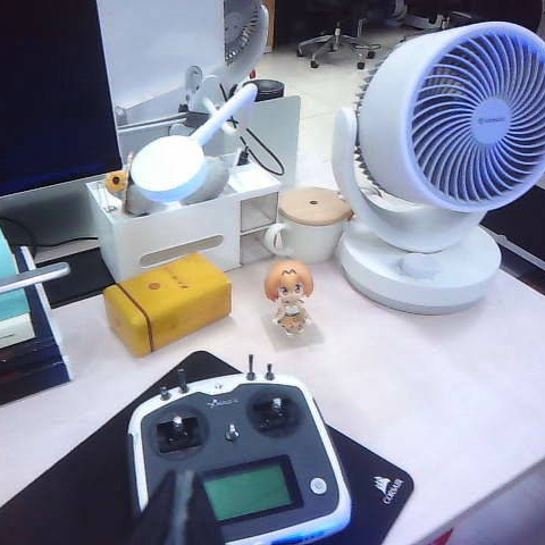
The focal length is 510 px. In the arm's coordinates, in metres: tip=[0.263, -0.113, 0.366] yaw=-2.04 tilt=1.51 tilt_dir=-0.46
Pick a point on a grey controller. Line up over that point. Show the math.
Grey controller: at (240, 453)
Spot straight below the gripper: below the picture
Gap right in the picture ~ -0.005 m
Gap up in the picture ~ 0.226 m
Picture right, in the arm's axes = (cos(yaw), sin(yaw)) = (cos(-2.04), sin(-2.04)) = (-0.452, -0.892)
Picture up, in the arm's axes = (-sin(yaw), cos(yaw)) = (0.892, -0.452)
Move = gap right * picture right + gap up * picture up = -0.005 * (-0.452, -0.892) + 0.226 * (0.892, -0.452) = (0.204, -0.098) m
Goal = tip + move = (0.263, -0.113) + (0.204, -0.098) = (0.467, -0.211) m
Length of the move = sqrt(0.204**2 + (-0.098)**2) = 0.226 m
Lined up to begin with (within 0.02 m)? 0.226 >= 0.02, so no
